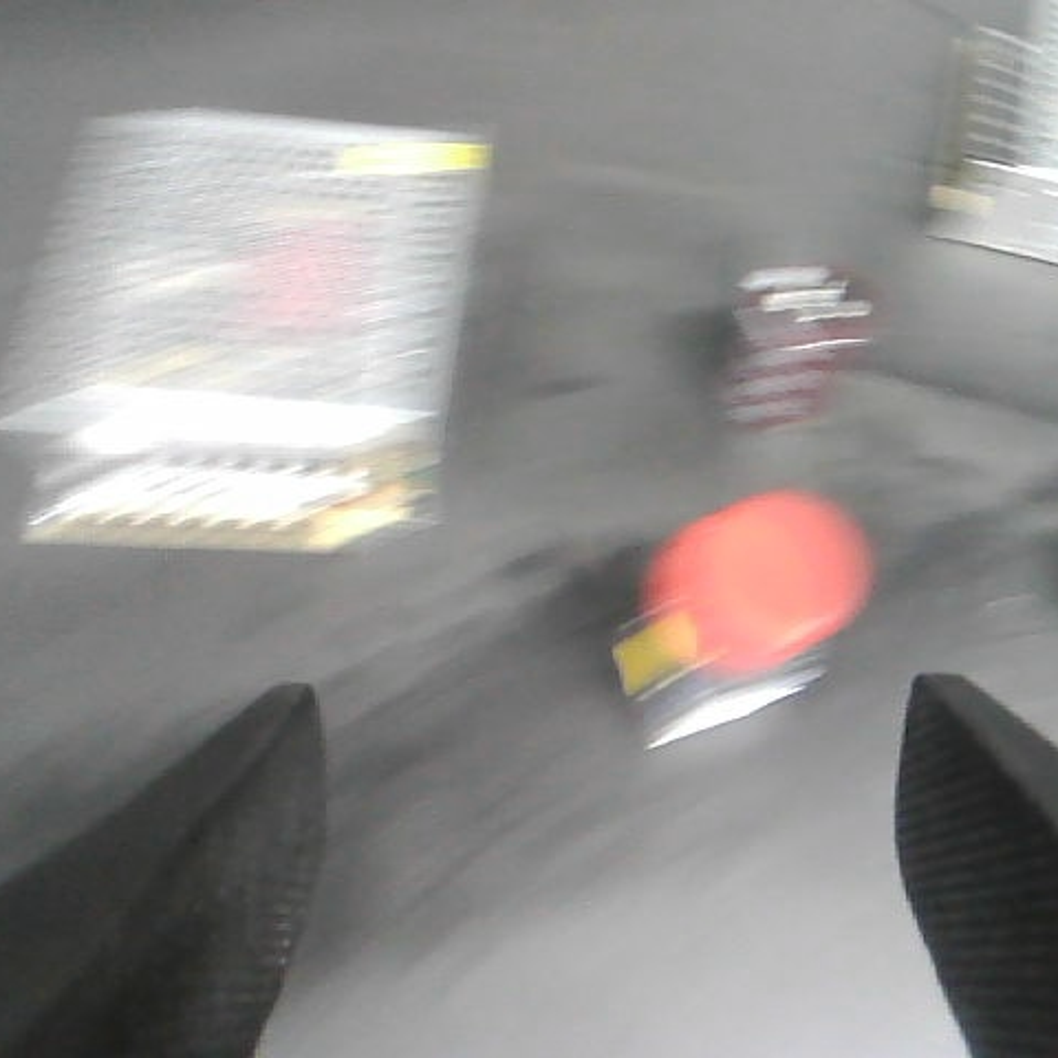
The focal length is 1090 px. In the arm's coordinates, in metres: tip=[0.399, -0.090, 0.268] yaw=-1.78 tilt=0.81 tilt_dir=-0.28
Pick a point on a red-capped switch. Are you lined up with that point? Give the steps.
Red-capped switch: at (759, 580)
Going straight down, the gripper lands at: (551, 883)
Gap right in the picture ~ 0.043 m
Gap up in the picture ~ 0.059 m
Picture right, in the arm's axes = (cos(yaw), sin(yaw)) = (cos(-1.78), sin(-1.78)) = (-0.208, -0.978)
Picture up, in the arm's axes = (-sin(yaw), cos(yaw)) = (0.978, -0.208)
Move = gap right * picture right + gap up * picture up = 0.043 * (-0.208, -0.978) + 0.059 * (0.978, -0.208) = (0.049, -0.054) m
Goal = tip + move = (0.399, -0.090) + (0.049, -0.054) = (0.448, -0.144) m
Distance to move = sqrt(0.049**2 + (-0.054)**2) = 0.073 m
Lined up (within 0.02 m)? 0.073 >= 0.02, so no
